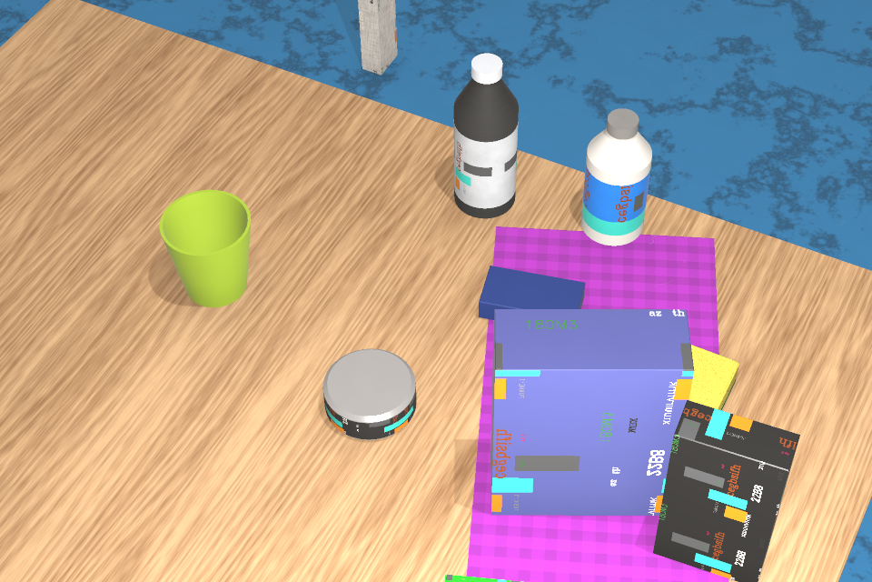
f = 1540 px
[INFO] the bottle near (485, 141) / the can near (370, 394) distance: 0.28 m
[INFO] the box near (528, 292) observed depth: 1.49 m
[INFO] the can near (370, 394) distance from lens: 1.40 m
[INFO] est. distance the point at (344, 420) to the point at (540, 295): 0.24 m
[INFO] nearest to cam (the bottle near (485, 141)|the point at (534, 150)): The bottle near (485, 141)
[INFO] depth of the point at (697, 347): 1.43 m
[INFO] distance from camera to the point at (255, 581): 1.31 m
